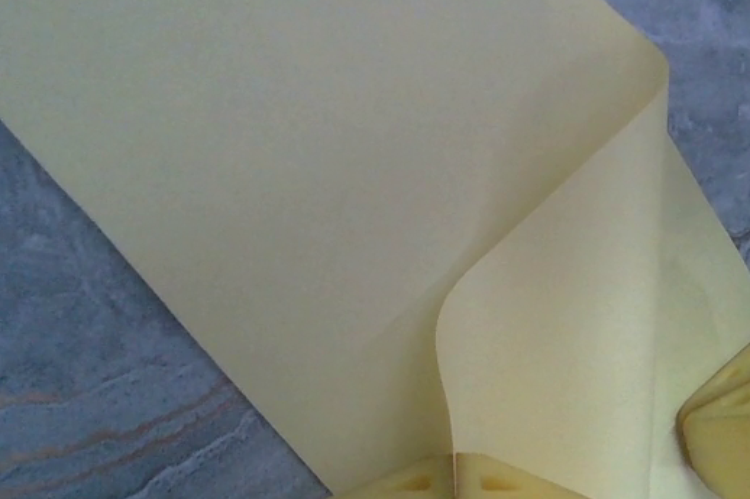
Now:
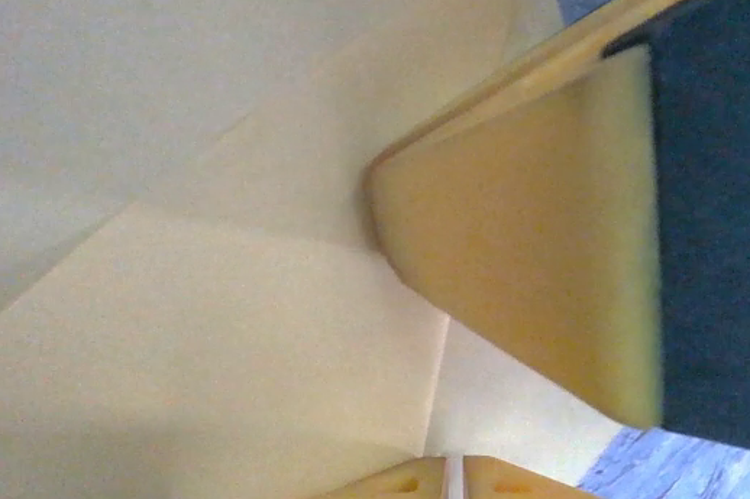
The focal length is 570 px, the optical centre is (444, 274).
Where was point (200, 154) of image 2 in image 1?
[500, 241]
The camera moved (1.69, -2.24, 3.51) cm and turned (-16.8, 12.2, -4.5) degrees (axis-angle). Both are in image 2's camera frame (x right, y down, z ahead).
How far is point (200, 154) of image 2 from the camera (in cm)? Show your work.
Same point in image 1: (500, 241)
Lens distortion: small
With the camera's turn undone = (500, 241) rotated by (16.8, -12.2, 4.5) degrees = (387, 65)
Parallax in x = 387 - 200 = 187 px
Pixels from centre = 387 - 444 = -57 px
Depth = (focal length * move right - pixels from centre * move ahead) / parallax = (570 * 1.69 - (-57) * 3.51) / 187 = (963.3 - (-200.07)) / 187 = 1163.37 / 187 = 6.2 cm
